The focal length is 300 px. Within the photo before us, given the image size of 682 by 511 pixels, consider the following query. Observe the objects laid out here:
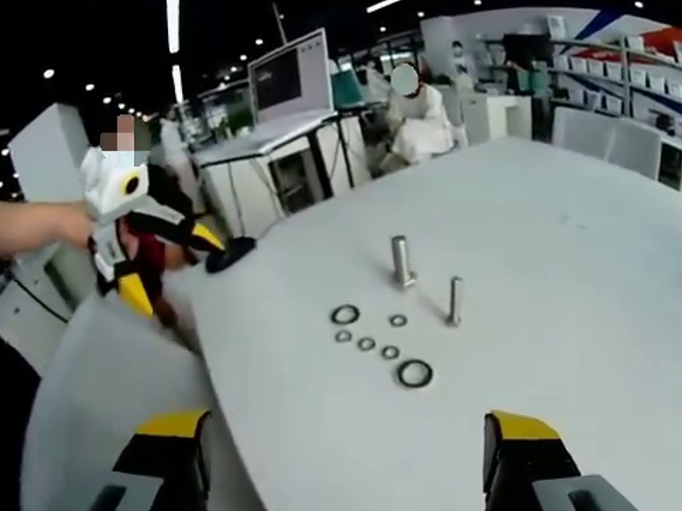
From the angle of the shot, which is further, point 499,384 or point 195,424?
point 499,384

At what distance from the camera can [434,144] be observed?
6.414 ft

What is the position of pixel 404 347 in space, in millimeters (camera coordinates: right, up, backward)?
(67, -95, -296)

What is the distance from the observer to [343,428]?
232 mm

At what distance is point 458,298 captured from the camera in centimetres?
28.4

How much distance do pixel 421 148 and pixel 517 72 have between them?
2.391 metres

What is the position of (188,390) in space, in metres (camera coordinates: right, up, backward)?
(-0.183, -0.157, -0.298)

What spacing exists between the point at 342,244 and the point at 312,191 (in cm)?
254.0

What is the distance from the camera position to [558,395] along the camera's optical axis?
19.9 cm

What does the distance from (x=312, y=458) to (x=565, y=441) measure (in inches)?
8.76

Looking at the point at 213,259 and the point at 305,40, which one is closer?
the point at 213,259

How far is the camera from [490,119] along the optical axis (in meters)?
2.774

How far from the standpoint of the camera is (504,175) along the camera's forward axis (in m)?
0.654

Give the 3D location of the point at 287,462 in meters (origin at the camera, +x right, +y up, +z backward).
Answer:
(-0.046, -0.177, -0.210)

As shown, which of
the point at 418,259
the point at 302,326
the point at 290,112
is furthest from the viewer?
the point at 290,112

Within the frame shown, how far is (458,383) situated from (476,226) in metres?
0.305

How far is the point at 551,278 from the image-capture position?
0.327 metres

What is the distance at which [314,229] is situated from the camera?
57.9cm

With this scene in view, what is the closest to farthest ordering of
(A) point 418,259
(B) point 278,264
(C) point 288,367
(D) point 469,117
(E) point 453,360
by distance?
(E) point 453,360 → (C) point 288,367 → (A) point 418,259 → (B) point 278,264 → (D) point 469,117

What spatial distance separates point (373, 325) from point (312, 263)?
177mm

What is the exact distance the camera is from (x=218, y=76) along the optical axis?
3873 millimetres

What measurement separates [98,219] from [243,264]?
0.293 m

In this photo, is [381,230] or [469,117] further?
[469,117]
